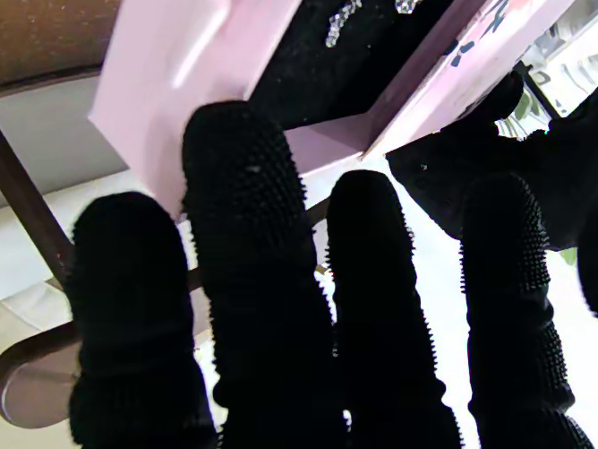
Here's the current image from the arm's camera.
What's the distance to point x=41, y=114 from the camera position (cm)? The depth is 37.4 cm.
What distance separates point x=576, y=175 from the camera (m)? Around 0.183 m.
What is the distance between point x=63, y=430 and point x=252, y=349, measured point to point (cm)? It's about 37.4 cm.
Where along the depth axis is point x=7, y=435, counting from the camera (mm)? That's 376 mm.
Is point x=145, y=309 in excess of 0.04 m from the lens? yes
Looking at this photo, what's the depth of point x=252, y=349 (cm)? That's 7.4 cm.
